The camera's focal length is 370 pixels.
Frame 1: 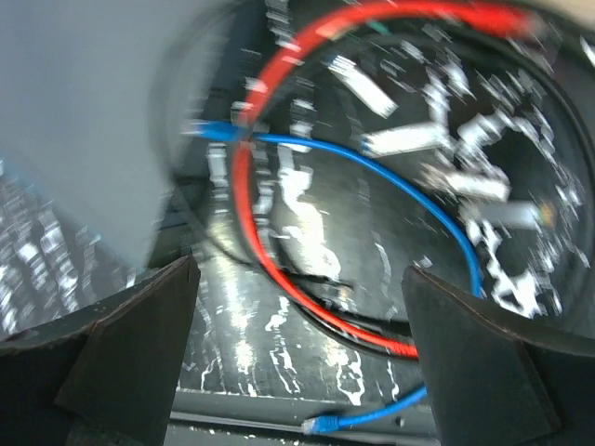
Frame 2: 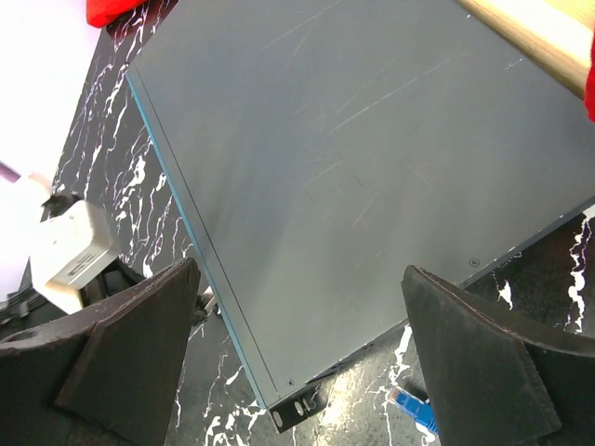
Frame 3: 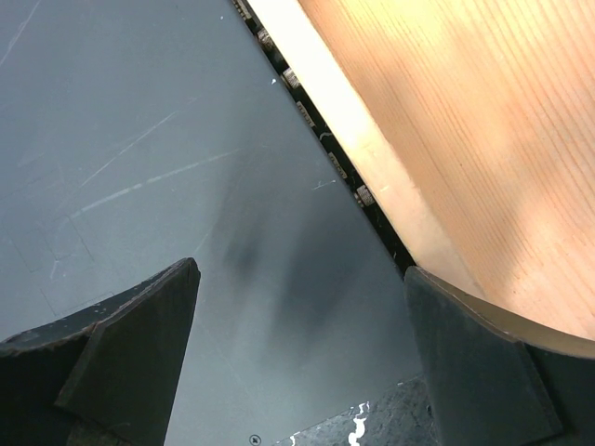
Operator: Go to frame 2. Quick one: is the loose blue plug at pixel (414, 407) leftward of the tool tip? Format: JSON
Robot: {"value": false}
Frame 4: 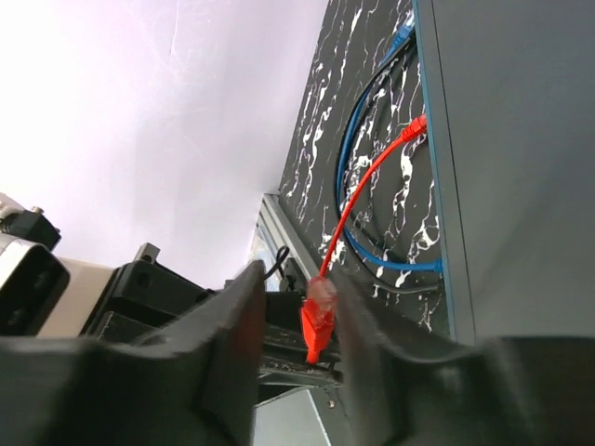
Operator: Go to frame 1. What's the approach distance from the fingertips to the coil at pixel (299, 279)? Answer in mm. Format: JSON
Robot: {"value_mm": 87}
